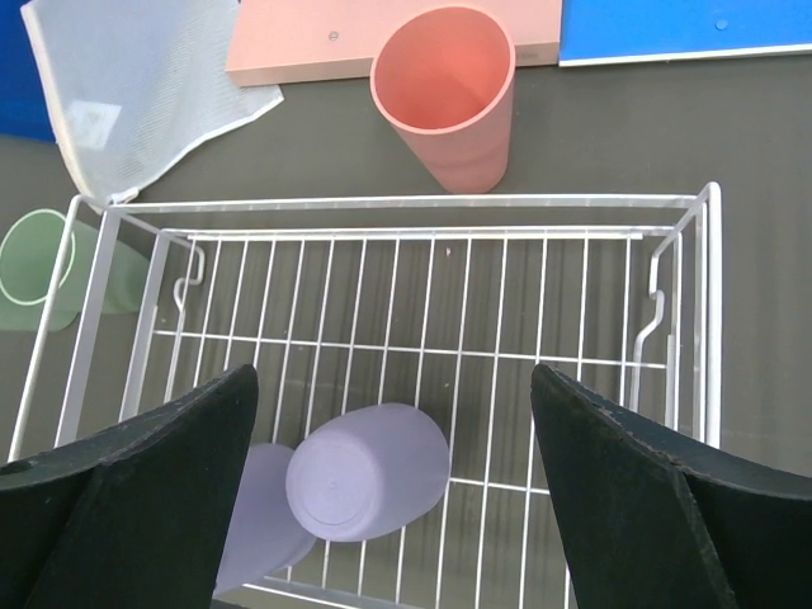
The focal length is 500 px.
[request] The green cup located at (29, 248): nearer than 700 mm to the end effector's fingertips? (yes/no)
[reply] yes
